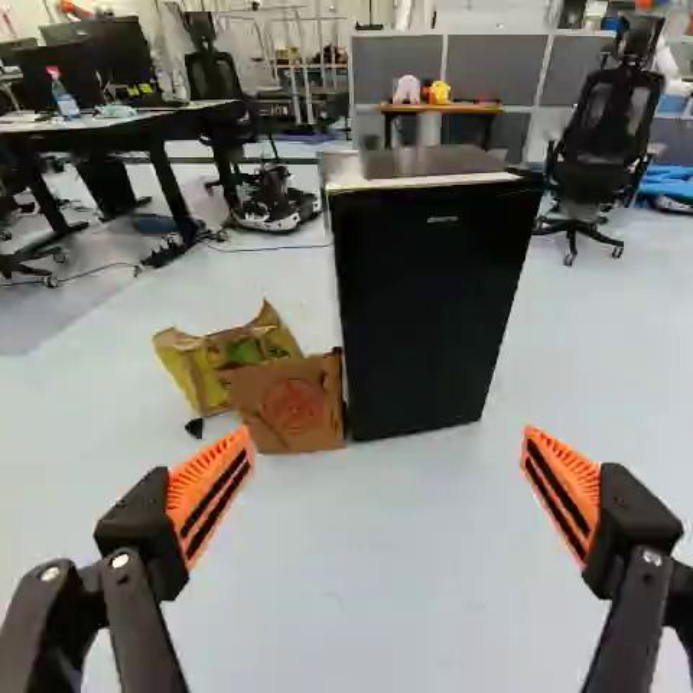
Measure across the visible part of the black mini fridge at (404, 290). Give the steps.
Actual span ≈ 44.0 cm
Opposite edges: (339, 297), (517, 278)
Apparent span = sqrt((517 - 339)^2 + (297 - 278)^2) = 179 px
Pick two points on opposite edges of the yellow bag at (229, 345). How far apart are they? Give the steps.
Actual span ≈ 42.3 cm
Opposite edges: (176, 381), (277, 314)
Apparent span = sqrt((277 - 176)^2 + (381 - 314)^2) = 121 px
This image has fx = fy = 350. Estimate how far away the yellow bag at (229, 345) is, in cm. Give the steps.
Distance = focal length * actual span / apparent span = 350 * 42.3 / 121 = 122.4 cm
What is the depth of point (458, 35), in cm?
259.8
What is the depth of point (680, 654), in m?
0.741
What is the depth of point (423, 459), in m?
1.116
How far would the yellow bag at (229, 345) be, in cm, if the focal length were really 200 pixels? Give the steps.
Distance = focal length * actual span / apparent span = 200 * 42.3 / 121 = 69.9 cm
